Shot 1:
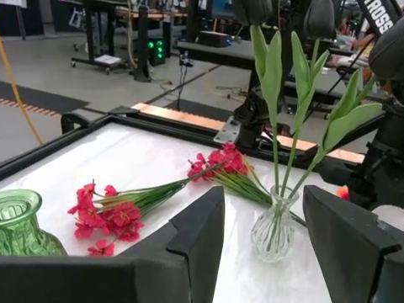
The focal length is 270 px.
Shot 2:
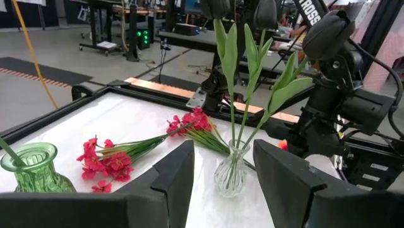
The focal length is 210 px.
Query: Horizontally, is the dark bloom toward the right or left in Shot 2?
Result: right
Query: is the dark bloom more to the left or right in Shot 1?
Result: right
